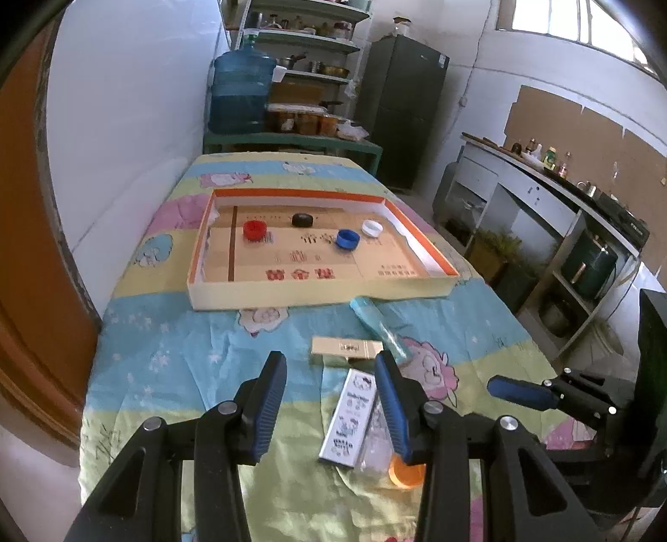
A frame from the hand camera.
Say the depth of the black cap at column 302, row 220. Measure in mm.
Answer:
353 mm
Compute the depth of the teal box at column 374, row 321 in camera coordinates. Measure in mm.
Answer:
238 mm
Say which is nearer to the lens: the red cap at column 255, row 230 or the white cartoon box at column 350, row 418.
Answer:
The white cartoon box
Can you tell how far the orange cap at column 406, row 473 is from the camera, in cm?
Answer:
13.0 cm
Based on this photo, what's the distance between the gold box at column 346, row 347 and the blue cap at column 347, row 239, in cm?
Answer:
18.1 cm
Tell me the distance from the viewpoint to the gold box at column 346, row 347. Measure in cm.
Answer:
20.0 cm
